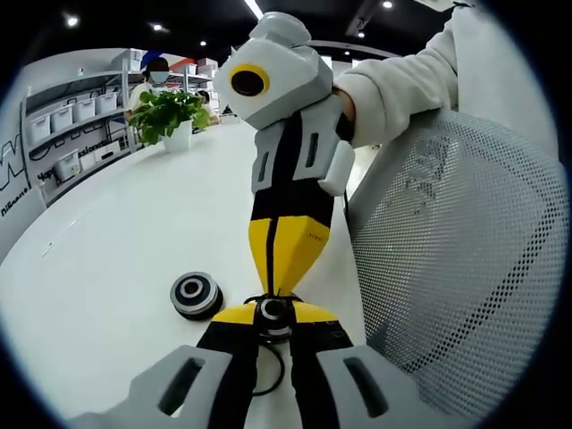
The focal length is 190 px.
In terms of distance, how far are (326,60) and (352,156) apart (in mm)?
5948

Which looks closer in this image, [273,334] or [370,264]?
[273,334]

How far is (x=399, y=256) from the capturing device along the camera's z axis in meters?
0.159

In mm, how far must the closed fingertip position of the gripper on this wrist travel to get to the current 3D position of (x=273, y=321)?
16

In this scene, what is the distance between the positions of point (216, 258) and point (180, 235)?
0.246 feet

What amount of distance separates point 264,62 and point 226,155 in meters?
0.505

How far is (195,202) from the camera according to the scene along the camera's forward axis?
11.71 inches

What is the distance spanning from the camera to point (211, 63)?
9.672ft

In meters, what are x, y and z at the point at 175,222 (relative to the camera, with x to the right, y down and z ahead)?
(-0.159, 0.006, 0.247)

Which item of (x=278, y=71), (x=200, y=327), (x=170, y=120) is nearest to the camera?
(x=278, y=71)

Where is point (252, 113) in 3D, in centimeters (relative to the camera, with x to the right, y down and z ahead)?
(-2.4, -8.4, 13.2)

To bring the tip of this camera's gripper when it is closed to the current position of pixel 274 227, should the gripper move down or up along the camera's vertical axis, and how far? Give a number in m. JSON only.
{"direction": "up", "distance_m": 0.053}

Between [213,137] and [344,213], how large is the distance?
3.089 ft

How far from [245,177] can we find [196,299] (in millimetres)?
291

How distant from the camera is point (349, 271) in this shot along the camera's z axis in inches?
6.87

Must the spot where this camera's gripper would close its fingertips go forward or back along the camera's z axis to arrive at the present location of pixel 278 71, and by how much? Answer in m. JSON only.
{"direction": "back", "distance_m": 0.022}

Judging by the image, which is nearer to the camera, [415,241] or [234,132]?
[415,241]

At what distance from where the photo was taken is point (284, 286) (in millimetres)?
104

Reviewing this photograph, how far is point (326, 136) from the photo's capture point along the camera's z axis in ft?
0.347

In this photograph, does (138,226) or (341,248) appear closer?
(341,248)

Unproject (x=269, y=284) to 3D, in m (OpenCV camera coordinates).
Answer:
(-0.009, 0.041, 0.112)

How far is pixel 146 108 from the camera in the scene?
20.38 inches

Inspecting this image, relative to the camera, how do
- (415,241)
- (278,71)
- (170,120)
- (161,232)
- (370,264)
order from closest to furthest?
1. (278,71)
2. (415,241)
3. (370,264)
4. (161,232)
5. (170,120)

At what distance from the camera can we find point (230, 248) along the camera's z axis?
0.205 meters

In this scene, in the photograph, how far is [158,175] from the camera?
441 millimetres

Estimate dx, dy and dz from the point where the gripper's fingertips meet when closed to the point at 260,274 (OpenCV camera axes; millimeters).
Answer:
(-18, -23, 2)

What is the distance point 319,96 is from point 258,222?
0.099m
